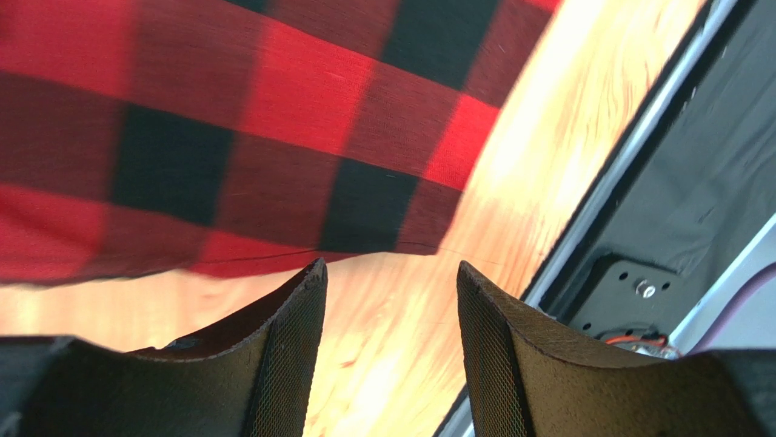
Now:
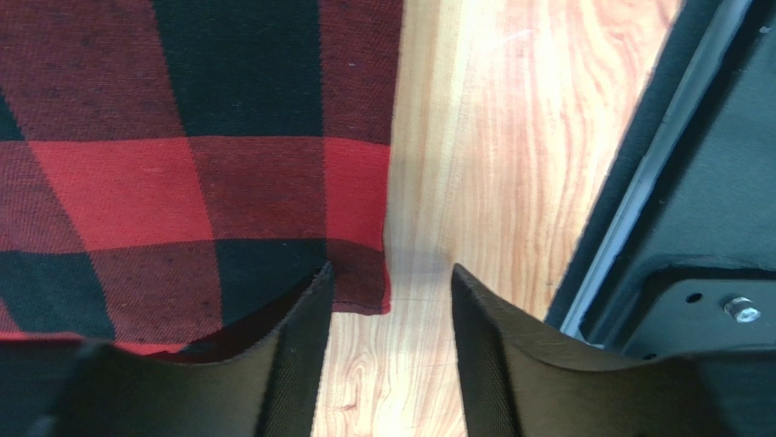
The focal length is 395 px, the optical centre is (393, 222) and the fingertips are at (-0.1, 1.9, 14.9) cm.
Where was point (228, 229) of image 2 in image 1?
[355, 148]
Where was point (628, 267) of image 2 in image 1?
[588, 250]
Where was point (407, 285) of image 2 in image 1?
[452, 235]
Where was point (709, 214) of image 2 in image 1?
[636, 219]
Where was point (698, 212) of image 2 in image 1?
[631, 216]
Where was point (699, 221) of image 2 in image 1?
[631, 222]
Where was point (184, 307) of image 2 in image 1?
[289, 212]
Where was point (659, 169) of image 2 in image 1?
[615, 183]
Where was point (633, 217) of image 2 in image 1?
[597, 213]
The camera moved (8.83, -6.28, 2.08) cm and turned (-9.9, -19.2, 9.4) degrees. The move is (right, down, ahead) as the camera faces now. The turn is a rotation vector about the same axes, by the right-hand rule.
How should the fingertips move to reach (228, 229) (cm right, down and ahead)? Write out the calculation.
In image 1: (355, 148)
Lens distortion: small
Corrected for the turn = (355, 148) rotated by (9.9, 19.2, -9.4) degrees = (472, 68)
Disparity in x = 472 - 228 = 244 px
Pixels from centre = 472 - 393 = 79 px
Depth = (focal length * move right - pixels from centre * move ahead) / disparity = (395 * 8.83 - 79 * 2.08) / 244 = (3487.85 - 164.32) / 244 = 3323.53 / 244 = 13.6 cm
Right of the camera = (x - centre x) * depth / focal length = (228 - 393) * 13.6 / 395 = -5.7 cm
Down from the camera = (y - centre y) * depth / focal length = (229 - 222) * 13.6 / 395 = 0.2 cm
Offset = (right, down, depth) - fingertips = (-5.7, 0.2, 13.6) - (-0.1, 1.9, 14.9) = (-5.6, -1.7, -1.3) cm
Is that point where the fingertips would close? no
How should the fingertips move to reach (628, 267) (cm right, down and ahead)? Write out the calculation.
In image 1: (588, 250)
Lens distortion: small
Corrected for the turn = (588, 250) rotated by (9.9, 19.2, -9.4) degrees = (794, 124)
Disparity in x = 794 - 628 = 166 px
Pixels from centre = 794 - 393 = 401 px
Depth = (focal length * move right - pixels from centre * move ahead) / disparity = (395 * 8.83 - 401 * 2.08) / 166 = (3487.85 - 834.08) / 166 = 2653.77 / 166 = 16.0 cm
Right of the camera = (x - centre x) * depth / focal length = (628 - 393) * 16.0 / 395 = 9.5 cm
Down from the camera = (y - centre y) * depth / focal length = (267 - 222) * 16.0 / 395 = 1.8 cm
Offset = (right, down, depth) - fingertips = (9.5, 1.8, 16.0) - (-0.1, 1.9, 14.9) = (9.6, -0.1, 1.1) cm
Is that point where the fingertips would close? no
